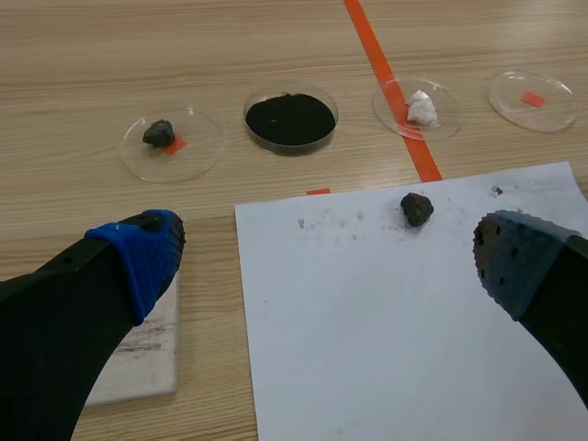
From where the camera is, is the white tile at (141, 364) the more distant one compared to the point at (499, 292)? Yes.
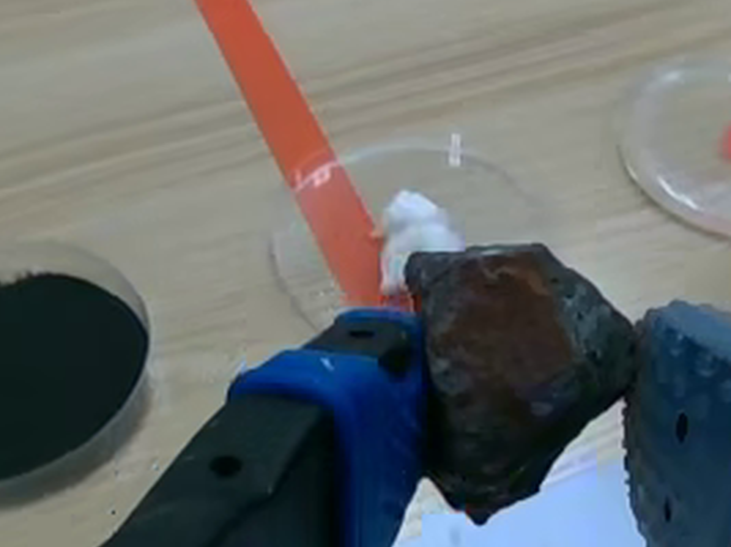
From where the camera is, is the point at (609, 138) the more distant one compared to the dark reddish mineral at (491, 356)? Yes.
